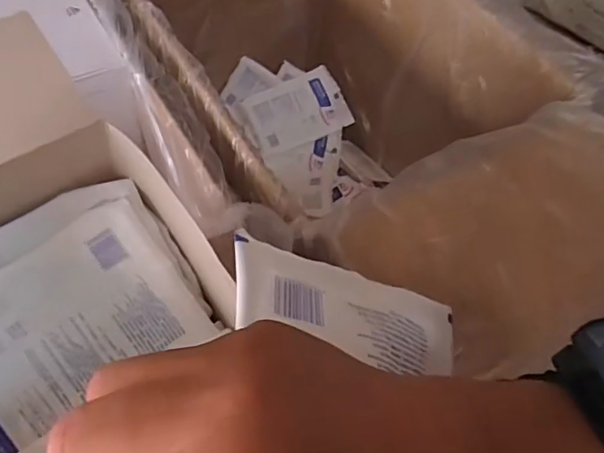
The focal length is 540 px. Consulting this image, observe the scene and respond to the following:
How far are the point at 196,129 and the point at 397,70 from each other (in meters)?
0.51

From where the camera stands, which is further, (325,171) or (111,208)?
(325,171)

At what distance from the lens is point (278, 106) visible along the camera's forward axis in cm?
104.9

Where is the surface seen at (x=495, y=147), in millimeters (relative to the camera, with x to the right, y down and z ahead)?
(213, -88, 612)

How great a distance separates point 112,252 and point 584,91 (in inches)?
23.55

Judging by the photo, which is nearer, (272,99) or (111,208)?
(111,208)

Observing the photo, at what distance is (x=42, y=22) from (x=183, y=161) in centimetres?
31.2

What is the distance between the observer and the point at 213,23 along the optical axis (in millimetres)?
977

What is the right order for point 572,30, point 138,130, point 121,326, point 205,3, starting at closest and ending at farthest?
point 121,326 < point 138,130 < point 205,3 < point 572,30

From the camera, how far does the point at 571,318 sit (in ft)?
1.82

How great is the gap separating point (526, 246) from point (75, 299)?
0.43 meters

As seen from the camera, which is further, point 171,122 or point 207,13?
point 207,13

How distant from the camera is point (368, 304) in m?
0.25

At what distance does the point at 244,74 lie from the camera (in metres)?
1.09

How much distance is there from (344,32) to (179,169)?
581 mm

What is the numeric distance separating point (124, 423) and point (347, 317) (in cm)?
12.4

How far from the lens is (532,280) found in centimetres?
55.3

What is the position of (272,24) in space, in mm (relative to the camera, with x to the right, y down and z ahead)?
(-60, -392, 1031)

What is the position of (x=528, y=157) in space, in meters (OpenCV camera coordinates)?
(0.248, -0.077, 0.614)

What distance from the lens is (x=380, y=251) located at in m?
0.52

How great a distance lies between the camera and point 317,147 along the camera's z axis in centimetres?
107.6

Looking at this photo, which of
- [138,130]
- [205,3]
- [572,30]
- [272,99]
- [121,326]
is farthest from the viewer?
[572,30]

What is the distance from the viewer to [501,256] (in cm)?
54.0
